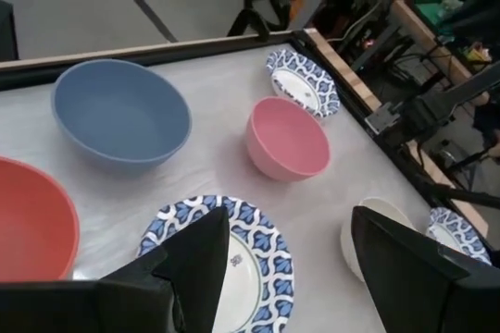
### How much more must the gripper move forward for its fingers to be level with the red bowl @ (20, 215)?
0.163 m.

### Tell me whether the red bowl @ (20, 215) is left or right of the end effector.
Left.

### Is the blue bowl @ (118, 107) to the gripper's left or to its right?
Left.

